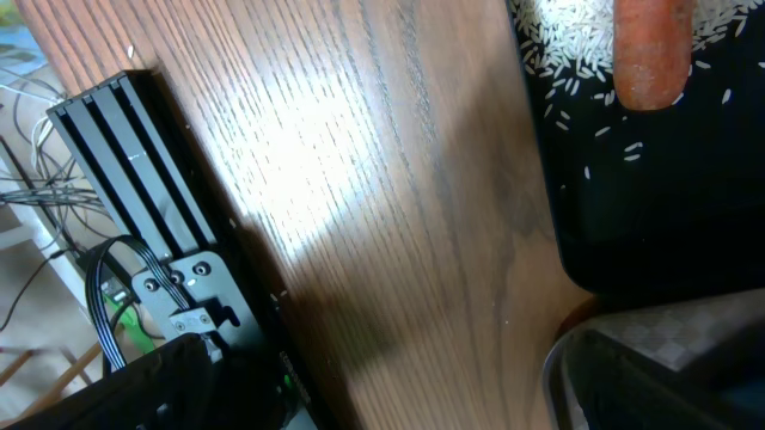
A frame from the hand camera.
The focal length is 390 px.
Question: Panning which way, left or right, would carry the black tray located at (x=660, y=221) out of view before it ever reaches the centre?
Answer: Left

Question: A vertical line starts at the photo's centre and slides sideways. To reach a side edge without ever crossing the orange carrot, which way should it slide, left or right?
Answer: Left

Question: Which side, right or left, should the arm veer to deliberately nudge the orange carrot?
Answer: Right

